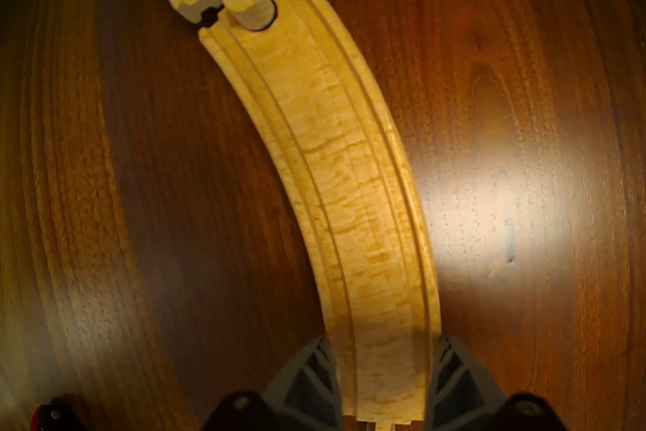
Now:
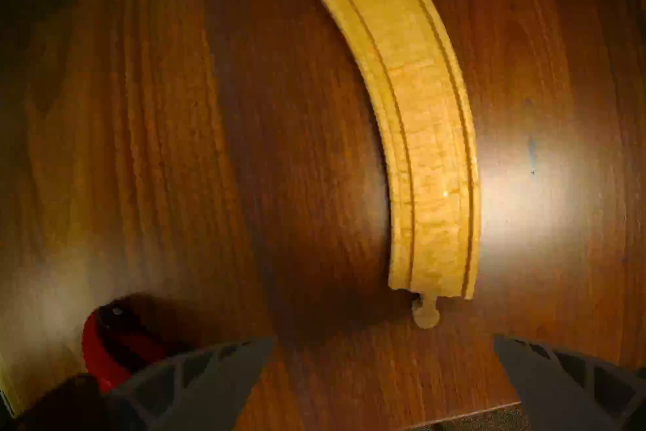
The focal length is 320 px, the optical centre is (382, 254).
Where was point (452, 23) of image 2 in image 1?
[398, 73]
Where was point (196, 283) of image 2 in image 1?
[121, 391]
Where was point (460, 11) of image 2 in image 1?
[408, 55]
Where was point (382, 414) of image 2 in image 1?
out of view
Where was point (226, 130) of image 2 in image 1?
[129, 224]
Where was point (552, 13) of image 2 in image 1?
[534, 47]
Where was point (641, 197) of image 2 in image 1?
out of view
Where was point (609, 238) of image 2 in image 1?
[608, 331]
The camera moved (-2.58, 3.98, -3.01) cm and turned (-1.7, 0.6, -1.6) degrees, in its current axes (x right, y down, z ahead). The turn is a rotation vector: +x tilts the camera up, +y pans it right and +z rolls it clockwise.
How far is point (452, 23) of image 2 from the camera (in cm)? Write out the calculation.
Match in image 1: (398, 73)
Lens distortion: too large to triangulate
Estimated depth: about 13.5 cm
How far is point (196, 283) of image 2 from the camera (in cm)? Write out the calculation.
Match in image 1: (121, 391)
Lens distortion: too large to triangulate
Estimated depth: about 15.5 cm
